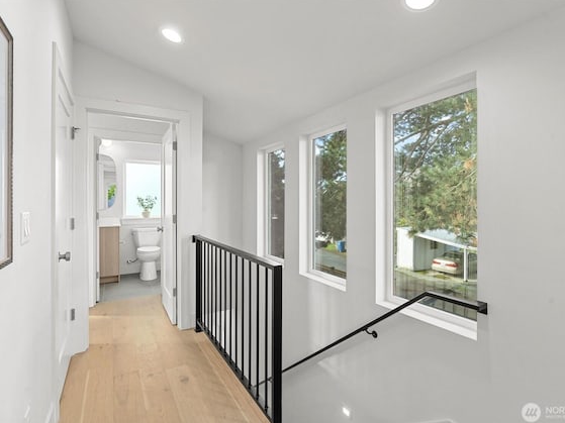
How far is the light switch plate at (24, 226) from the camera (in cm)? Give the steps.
Edge pixels: (25, 212), (25, 243)
Physical span ~ 12.1 cm
Apparent span = 243 - 212 = 31 px
Focal length ~ 330 px
Distance from the camera = focal length * physical span / apparent span = 330 * 12.1 / 31 = 128.8 cm
